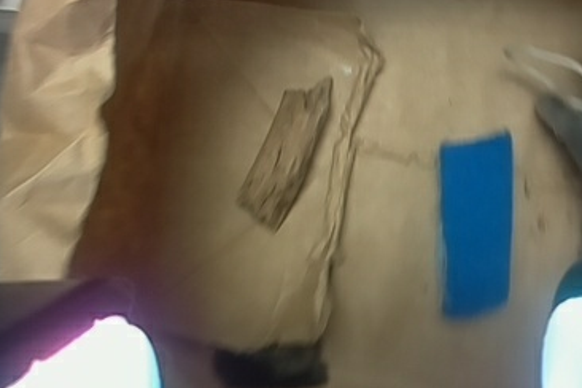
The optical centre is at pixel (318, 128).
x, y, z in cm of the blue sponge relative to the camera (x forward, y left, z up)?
(20.6, -6.2, -1.6)
